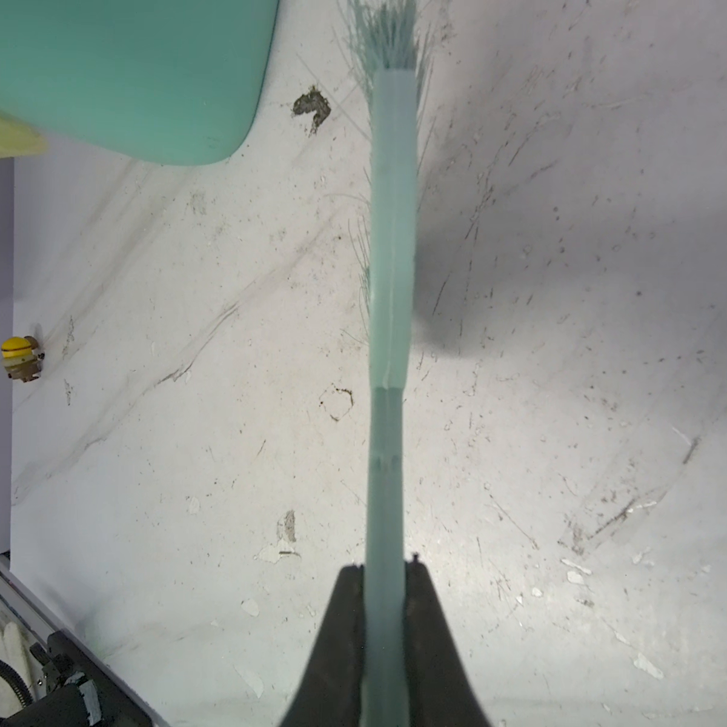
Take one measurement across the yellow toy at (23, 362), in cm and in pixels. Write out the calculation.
Real size ~ 4.8 cm
Edge pixels: (21, 337), (26, 381)
Size in pixels = sqrt((26 - 21)**2 + (381 - 337)**2) = 44 px
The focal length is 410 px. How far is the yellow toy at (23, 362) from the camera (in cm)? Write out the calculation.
Depth = focal length * real size / size in pixels = 410 * 4.8 / 44 = 44.7 cm
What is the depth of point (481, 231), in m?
0.194
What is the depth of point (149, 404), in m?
0.352
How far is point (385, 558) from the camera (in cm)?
8.4
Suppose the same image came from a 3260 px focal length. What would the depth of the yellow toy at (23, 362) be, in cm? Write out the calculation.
Depth = focal length * real size / size in pixels = 3260 * 4.8 / 44 = 355.6 cm
